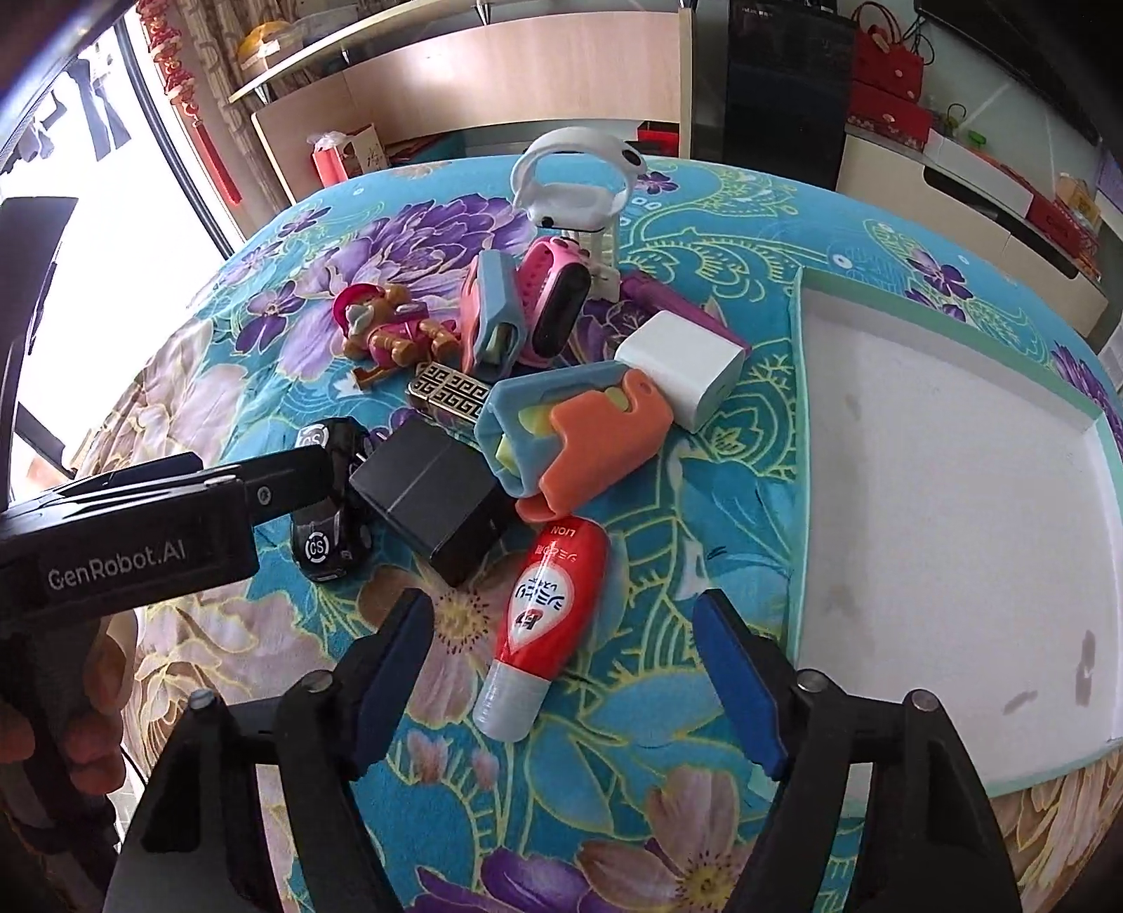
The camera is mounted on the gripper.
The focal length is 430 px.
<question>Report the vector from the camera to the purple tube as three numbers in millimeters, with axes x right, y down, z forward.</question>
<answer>(45, -102, 209)</answer>
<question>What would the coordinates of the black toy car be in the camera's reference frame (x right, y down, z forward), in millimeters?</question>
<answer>(-86, 18, 144)</answer>
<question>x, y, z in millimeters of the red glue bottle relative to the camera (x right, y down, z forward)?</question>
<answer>(-2, 37, 126)</answer>
